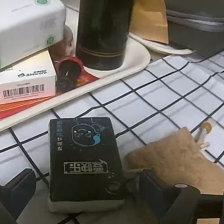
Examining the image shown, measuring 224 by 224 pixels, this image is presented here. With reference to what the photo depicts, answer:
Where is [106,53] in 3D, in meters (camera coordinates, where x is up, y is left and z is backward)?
(0.071, 0.006, -0.281)

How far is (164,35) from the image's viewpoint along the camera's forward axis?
13.81 inches

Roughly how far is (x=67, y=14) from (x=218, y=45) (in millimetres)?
268

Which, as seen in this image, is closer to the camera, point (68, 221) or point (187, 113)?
point (68, 221)

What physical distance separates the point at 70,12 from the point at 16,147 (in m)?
0.309

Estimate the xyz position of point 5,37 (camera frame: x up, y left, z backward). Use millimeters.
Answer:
(64, 89, -182)

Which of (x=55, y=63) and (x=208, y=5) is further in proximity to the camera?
(x=208, y=5)

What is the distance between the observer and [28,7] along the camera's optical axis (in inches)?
7.67

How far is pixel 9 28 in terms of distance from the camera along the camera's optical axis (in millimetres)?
179

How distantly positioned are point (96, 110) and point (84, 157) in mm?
84

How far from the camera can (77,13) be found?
0.403 metres

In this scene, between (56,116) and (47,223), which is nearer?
(47,223)

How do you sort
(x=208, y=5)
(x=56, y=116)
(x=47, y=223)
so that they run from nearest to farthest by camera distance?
(x=47, y=223)
(x=56, y=116)
(x=208, y=5)

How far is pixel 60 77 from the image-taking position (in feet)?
0.782

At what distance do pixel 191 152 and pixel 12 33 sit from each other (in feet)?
0.598

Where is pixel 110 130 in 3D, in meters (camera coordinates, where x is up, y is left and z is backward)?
(-0.014, 0.001, -0.180)

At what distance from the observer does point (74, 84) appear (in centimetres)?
24.7

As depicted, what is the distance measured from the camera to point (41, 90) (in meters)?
0.222

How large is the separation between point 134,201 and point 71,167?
0.181ft

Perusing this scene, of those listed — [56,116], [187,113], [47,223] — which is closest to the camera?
[47,223]

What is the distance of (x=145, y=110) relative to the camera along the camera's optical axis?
0.248 meters

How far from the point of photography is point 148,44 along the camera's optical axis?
0.337 m

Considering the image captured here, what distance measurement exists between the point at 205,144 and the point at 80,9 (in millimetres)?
203
